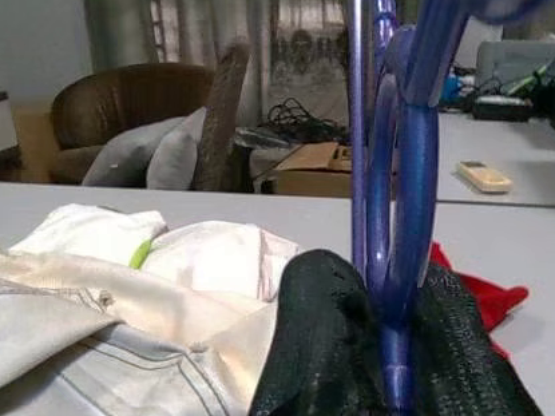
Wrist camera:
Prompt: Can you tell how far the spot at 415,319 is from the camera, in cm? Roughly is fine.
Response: 7 centimeters

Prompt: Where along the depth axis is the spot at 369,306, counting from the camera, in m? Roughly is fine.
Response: 0.08 meters

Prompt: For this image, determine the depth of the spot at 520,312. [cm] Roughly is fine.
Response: 47 centimeters

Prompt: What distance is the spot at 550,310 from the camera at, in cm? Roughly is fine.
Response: 47 centimeters

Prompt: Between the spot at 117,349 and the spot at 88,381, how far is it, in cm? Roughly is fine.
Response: 2 centimeters

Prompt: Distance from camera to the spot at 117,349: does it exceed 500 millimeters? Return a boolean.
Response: false

